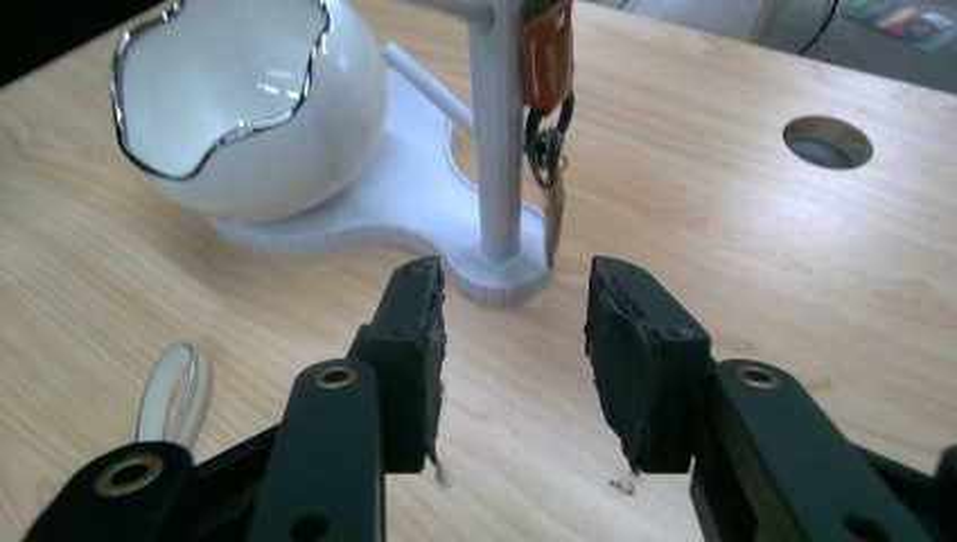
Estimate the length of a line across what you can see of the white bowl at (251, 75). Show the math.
Actual size: about 13.4 cm
Edge pixels: (113, 110), (384, 110)
Size in pixels = 384 - 113 = 271 px
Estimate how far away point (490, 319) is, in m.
0.24
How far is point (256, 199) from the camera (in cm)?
22.2
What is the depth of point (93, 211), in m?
0.30
